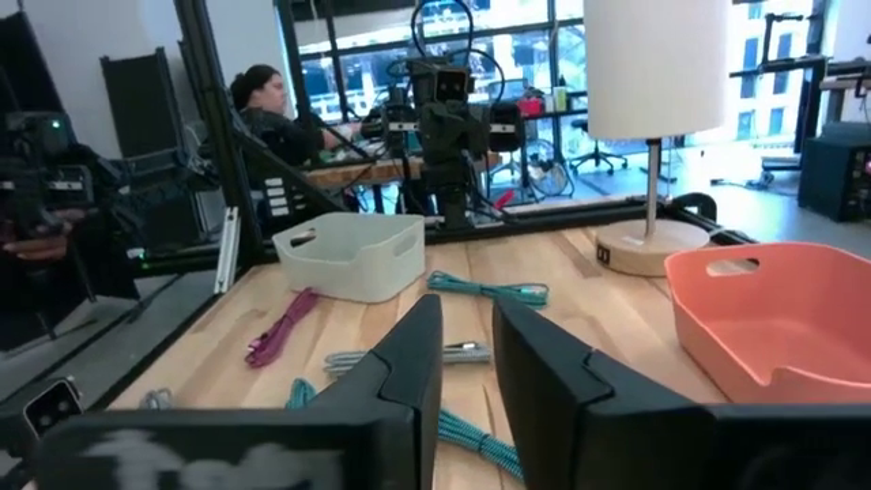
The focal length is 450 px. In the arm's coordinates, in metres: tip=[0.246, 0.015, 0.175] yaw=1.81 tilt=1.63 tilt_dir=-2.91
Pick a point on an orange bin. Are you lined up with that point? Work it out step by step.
Orange bin: pixel (772, 324)
Going straight down, the gripper lands: below the image
Offset right in the image: about 0.279 m
Offset up in the image: about 0.272 m
Image right, in the arm's axes = (cos(yaw), sin(yaw)) = (cos(1.81), sin(1.81)) = (-0.237, 0.972)
Image up, in the arm's axes = (-sin(yaw), cos(yaw)) = (-0.972, -0.237)
Move = offset right * image right + offset up * image up = 0.279 * (-0.237, 0.972) + 0.272 * (-0.972, -0.237) = (-0.331, 0.207) m
Goal = tip + move = (0.246, 0.015) + (-0.331, 0.207) = (-0.085, 0.222) m
Length of the move = sqrt((-0.331)^2 + 0.207^2) = 0.390 m
Lined up (within 0.02 m)? 0.390 >= 0.02, so no
